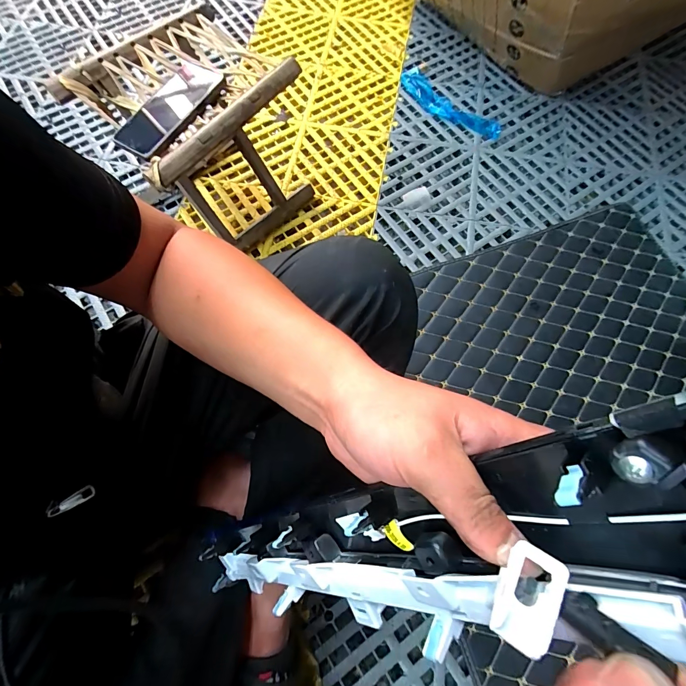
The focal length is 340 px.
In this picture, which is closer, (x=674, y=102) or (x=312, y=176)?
(x=312, y=176)

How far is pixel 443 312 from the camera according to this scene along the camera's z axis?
631 mm

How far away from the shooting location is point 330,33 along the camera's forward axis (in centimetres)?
94.4

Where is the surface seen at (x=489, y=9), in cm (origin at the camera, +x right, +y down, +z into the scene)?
(34.4, -78.3, 79.7)

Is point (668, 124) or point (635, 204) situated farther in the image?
point (668, 124)

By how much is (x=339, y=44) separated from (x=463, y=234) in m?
0.671

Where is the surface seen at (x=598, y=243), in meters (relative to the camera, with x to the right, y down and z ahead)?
(0.513, -0.200, 0.681)

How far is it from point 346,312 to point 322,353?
0.279ft

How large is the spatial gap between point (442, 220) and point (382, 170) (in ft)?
0.590

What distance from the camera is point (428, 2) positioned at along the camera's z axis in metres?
0.911

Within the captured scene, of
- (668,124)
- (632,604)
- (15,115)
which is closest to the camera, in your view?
(632,604)

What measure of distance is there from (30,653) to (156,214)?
0.378m

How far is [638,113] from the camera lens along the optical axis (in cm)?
82.2

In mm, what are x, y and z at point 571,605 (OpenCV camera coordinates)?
(81, 93, 120)

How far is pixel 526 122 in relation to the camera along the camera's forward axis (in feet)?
2.663

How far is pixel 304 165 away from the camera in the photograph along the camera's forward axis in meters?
0.756

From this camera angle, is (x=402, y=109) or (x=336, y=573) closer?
(x=336, y=573)

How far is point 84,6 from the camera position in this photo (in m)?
0.938

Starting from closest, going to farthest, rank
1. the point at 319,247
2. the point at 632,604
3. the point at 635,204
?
the point at 632,604, the point at 319,247, the point at 635,204

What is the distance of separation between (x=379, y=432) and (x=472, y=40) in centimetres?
114.4

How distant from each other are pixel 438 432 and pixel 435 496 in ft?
0.088

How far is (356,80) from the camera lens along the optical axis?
2.796ft

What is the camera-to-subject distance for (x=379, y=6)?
3.239ft
